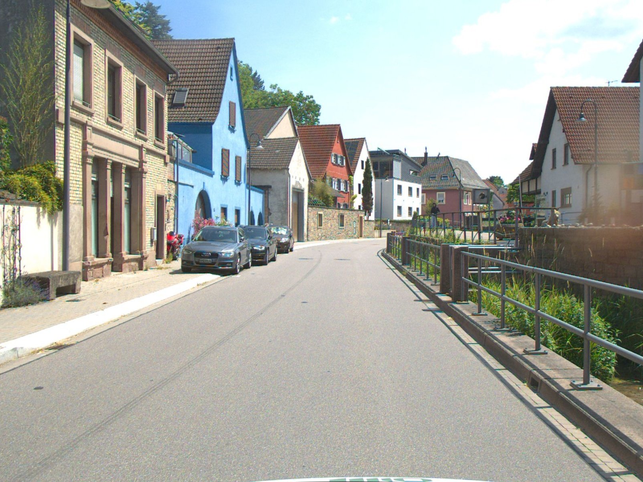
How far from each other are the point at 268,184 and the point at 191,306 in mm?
37677

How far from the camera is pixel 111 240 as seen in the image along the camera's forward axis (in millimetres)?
19087

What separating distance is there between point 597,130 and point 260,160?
24860 mm

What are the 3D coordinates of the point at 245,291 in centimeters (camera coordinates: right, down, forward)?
(-189, 118, 1620)

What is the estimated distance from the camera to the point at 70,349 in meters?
8.53

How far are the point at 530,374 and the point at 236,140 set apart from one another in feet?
112

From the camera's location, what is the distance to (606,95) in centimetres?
4122

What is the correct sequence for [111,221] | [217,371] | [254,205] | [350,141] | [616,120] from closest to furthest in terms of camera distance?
[217,371]
[111,221]
[616,120]
[254,205]
[350,141]

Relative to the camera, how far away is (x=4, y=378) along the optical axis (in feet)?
22.6

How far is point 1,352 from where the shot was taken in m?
7.89

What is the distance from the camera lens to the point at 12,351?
7.91 metres

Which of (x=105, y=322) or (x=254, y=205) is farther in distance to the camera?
(x=254, y=205)

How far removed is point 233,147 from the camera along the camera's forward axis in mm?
38831

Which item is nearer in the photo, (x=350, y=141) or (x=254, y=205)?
(x=254, y=205)

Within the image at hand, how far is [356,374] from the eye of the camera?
7391 mm

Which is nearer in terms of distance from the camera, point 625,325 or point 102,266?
point 625,325

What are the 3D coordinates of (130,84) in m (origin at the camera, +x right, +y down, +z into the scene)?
(-5.94, -4.63, 20.33)

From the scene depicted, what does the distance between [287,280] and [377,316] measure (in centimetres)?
760

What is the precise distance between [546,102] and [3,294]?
38285 millimetres

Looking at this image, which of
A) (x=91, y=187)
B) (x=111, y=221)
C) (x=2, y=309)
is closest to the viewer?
(x=2, y=309)

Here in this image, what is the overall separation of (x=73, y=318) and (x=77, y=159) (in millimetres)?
6883

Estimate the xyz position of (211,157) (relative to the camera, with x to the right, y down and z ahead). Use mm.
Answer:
(-5697, -4148, 33974)

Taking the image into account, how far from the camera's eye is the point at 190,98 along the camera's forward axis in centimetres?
3552
